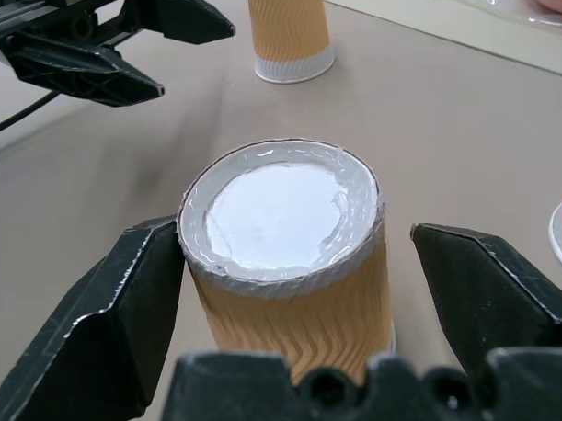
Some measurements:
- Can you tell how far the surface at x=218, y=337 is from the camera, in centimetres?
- Looks like 9.6 cm.
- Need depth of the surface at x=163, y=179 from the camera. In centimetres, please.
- 24.9 cm, roughly.
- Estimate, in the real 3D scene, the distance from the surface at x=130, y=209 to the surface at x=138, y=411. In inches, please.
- Roughly 7.1 in.
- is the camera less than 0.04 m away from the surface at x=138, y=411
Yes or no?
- No.
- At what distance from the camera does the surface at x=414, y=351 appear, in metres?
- Estimated at 0.145 m.
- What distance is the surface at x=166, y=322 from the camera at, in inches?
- Close to 3.2 in.
